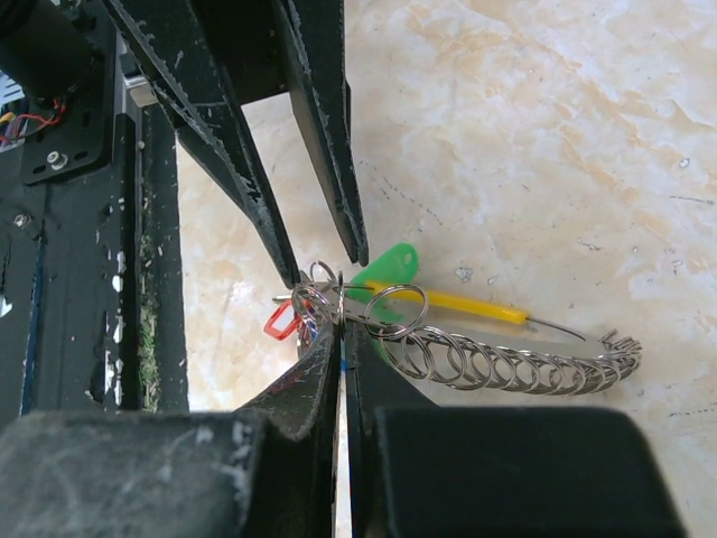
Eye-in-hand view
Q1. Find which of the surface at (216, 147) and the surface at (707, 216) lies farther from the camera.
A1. The surface at (707, 216).

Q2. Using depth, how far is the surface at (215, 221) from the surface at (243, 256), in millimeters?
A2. 35 mm.

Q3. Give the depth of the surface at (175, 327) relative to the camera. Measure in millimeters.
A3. 278 mm.

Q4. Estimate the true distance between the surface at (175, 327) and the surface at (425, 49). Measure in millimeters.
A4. 247 mm.

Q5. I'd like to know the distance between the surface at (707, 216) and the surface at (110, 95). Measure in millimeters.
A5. 406 mm.

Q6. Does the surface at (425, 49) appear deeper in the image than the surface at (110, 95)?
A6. No.

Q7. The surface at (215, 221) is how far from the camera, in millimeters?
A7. 283 mm.

